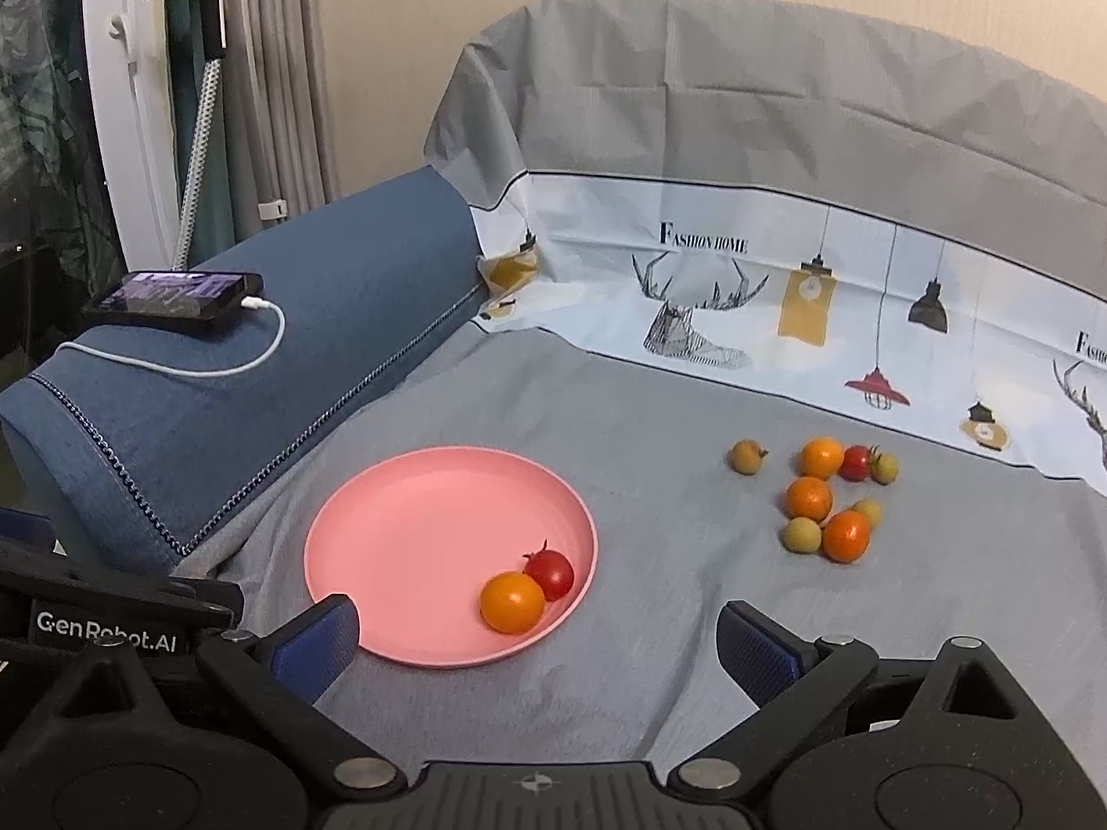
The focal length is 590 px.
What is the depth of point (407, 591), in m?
0.38
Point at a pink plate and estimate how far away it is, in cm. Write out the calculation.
Location: (411, 537)
Opposite edges: (304, 556), (595, 556)
Size in the image = 595 - 304 = 291 px
True size: about 19.6 cm
Depth = focal length * true size / size in the image = 590 * 19.6 / 291 = 39.7 cm
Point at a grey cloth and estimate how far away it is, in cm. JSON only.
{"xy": [1015, 558], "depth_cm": 37.6}
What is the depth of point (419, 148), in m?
0.96
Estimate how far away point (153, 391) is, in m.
0.33
